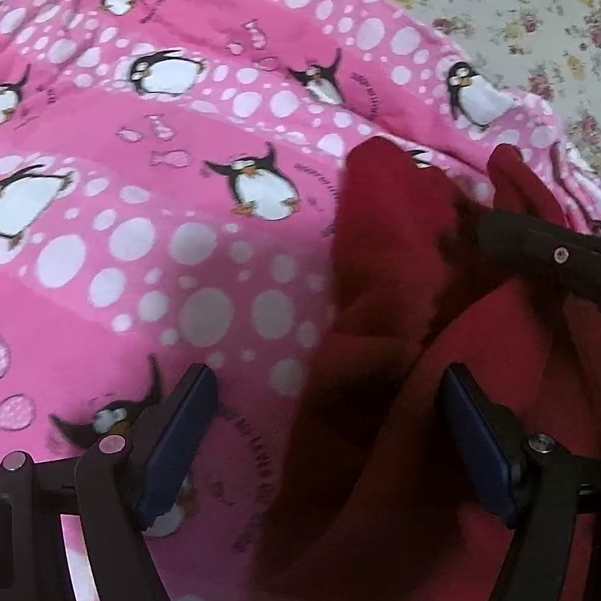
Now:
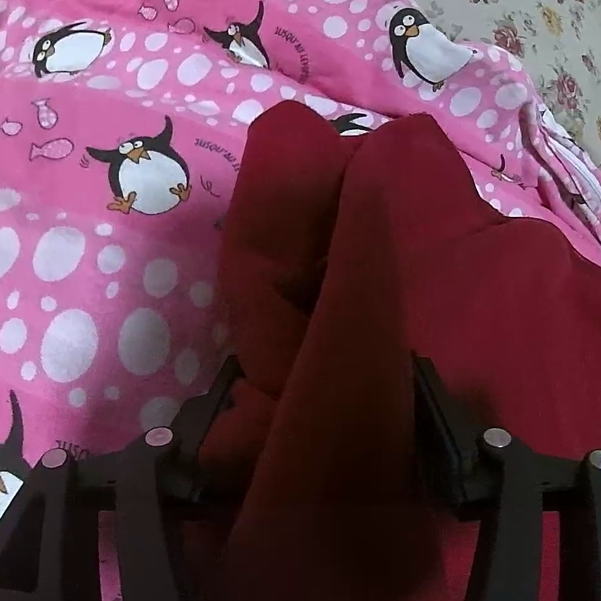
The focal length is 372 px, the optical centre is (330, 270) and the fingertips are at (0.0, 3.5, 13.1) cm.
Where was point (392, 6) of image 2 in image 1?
[448, 59]
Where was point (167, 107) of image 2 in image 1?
[266, 134]
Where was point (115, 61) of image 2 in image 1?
[210, 89]
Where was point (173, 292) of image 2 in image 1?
[294, 279]
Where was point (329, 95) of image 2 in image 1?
[394, 132]
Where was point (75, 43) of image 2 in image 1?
[172, 68]
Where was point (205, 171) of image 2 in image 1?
[308, 189]
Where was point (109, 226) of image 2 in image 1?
[235, 225]
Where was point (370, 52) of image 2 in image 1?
[430, 97]
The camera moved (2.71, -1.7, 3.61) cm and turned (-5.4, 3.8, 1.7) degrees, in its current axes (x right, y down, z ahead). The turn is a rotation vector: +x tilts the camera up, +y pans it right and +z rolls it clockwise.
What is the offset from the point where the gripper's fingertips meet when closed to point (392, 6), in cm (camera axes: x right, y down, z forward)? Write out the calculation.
In image 1: (448, 59)
Lens distortion: too large to triangulate
Depth: about 16.9 cm
Right of the camera: about 3.5 cm
Down from the camera: about -14.9 cm
From the fingertips = (right, down, depth) - fingertips = (3.5, -14.9, 16.9) - (0.0, 3.5, 13.1) = (3.5, -18.4, 3.8) cm
Between the fingers? no
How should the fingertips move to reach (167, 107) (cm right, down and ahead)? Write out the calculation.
In image 1: (266, 134)
Lens distortion: too large to triangulate
Depth: about 16.0 cm
Right of the camera: about -8.2 cm
Down from the camera: about -8.1 cm
From the fingertips = (right, down, depth) - fingertips = (-8.2, -8.1, 16.0) - (0.0, 3.5, 13.1) = (-8.2, -11.6, 2.9) cm
Between the fingers? no
